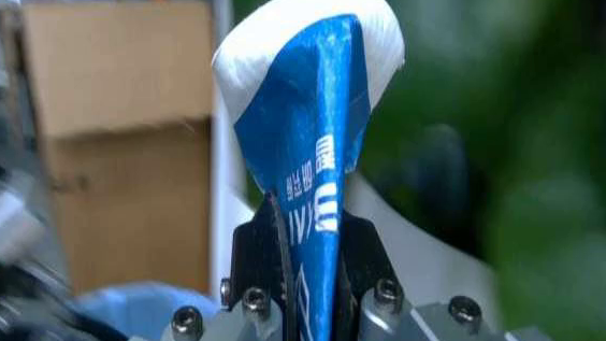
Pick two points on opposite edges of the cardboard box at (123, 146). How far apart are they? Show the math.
True size ≈ 33.8 cm
Edge pixels: (42, 148), (208, 145)
Size in the image = √((208 - 42)² + (148 - 145)²) = 166 px
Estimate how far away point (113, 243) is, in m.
0.769
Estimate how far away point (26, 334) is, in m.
0.286
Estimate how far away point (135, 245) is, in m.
0.801
